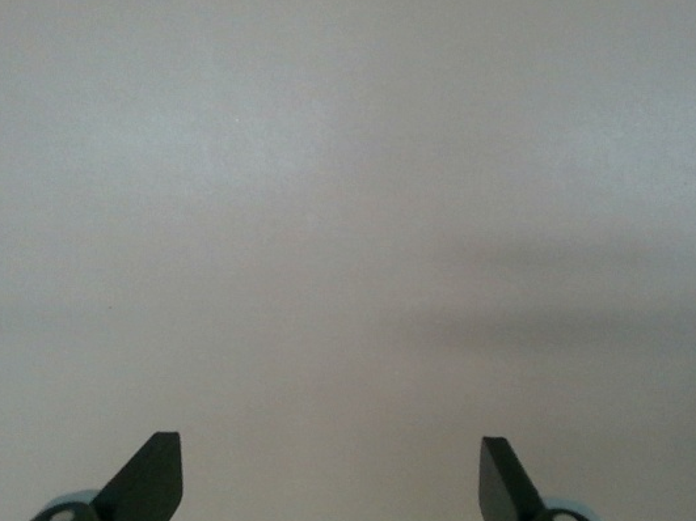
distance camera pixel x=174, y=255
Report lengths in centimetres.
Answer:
60.6 centimetres
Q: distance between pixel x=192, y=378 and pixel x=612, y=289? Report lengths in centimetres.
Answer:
51.6 centimetres
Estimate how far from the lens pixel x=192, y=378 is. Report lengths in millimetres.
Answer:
623 millimetres
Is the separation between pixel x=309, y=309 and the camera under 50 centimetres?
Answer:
no
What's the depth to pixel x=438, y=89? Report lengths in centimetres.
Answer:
56.8 centimetres
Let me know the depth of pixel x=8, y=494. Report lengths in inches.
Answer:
25.8 inches
